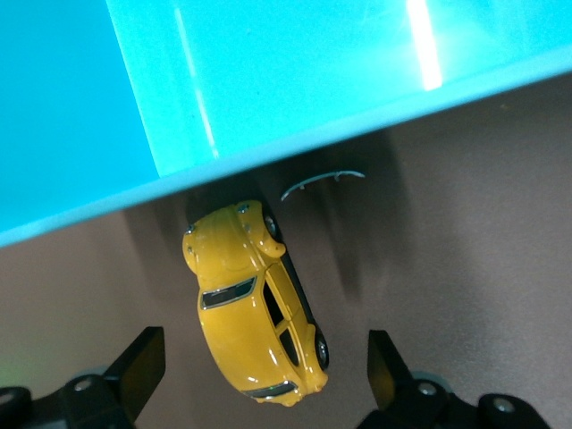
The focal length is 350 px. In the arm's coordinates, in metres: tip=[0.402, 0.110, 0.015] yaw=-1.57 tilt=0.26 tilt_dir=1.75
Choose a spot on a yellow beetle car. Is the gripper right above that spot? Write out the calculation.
Yellow beetle car: pixel (264, 339)
Spot straight below the gripper: (267, 349)
Gap right in the picture ~ 0.003 m
Gap up in the picture ~ 0.010 m
Picture right, in the arm's axes = (cos(yaw), sin(yaw)) = (cos(-1.57), sin(-1.57)) = (0.001, -1.000)
Picture up, in the arm's axes = (-sin(yaw), cos(yaw)) = (1.000, 0.001)
Move = gap right * picture right + gap up * picture up = 0.003 * (0.001, -1.000) + 0.010 * (1.000, 0.001) = (0.010, -0.003) m
New position = tip + move = (0.402, 0.110) + (0.010, -0.003) = (0.412, 0.107) m
Distance to move = sqrt(0.010**2 + (-0.003)**2) = 0.010 m
Lined up (within 0.02 m)? 0.010 < 0.02, so yes
